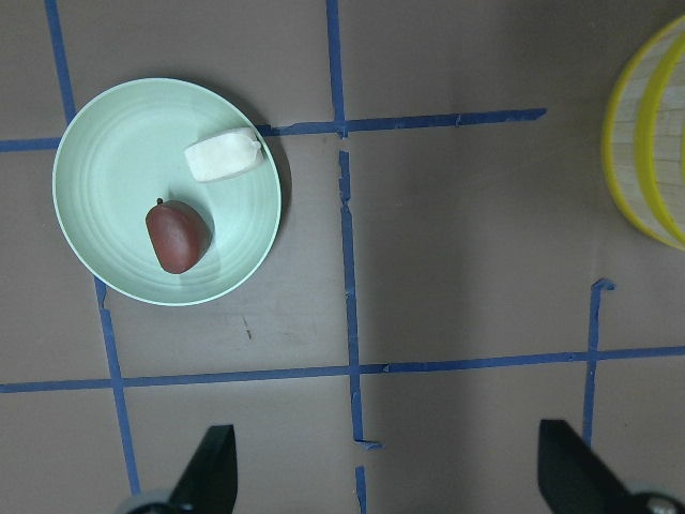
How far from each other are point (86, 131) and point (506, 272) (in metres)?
0.403

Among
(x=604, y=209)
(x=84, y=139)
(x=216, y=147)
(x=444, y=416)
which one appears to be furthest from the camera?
(x=444, y=416)

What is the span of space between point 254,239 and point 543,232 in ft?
0.893

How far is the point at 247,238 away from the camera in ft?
1.510

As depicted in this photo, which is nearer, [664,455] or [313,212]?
[313,212]

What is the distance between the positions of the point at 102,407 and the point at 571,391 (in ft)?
1.584

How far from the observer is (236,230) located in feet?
1.517

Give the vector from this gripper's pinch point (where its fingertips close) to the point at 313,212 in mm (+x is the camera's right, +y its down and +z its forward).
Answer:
(-43, -101, 305)

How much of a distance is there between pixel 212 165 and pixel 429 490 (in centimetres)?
40.5

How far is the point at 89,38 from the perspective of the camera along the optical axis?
16.85 inches

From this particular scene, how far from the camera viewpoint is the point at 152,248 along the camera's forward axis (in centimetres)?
46.8

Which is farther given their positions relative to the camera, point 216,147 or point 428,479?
point 428,479

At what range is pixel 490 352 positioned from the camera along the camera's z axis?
1.640 feet

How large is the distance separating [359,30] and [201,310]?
29.7 centimetres

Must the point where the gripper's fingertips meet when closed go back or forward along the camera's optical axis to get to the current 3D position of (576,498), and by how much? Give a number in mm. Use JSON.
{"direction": "back", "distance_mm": 37}

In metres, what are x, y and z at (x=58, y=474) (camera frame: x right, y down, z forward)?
(-0.307, 0.231, 0.528)

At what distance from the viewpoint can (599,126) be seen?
0.449 metres

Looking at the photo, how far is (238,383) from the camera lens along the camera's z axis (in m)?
0.506

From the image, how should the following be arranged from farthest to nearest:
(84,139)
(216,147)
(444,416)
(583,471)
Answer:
(444,416), (84,139), (216,147), (583,471)

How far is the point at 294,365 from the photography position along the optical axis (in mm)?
502

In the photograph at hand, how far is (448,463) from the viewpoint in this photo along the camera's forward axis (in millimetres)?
529

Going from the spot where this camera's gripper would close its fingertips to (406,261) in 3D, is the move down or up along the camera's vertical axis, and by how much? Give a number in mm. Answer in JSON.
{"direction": "up", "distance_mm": 55}

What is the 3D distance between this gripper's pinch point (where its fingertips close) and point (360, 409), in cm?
36.7

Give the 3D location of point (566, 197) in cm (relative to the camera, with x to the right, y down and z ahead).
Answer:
(20.7, -5.7, 46.4)

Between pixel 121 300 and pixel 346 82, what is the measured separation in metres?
0.297

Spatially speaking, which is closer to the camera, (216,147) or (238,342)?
(216,147)

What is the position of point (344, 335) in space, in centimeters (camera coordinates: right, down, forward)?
(-0.1, 7.7, 49.5)
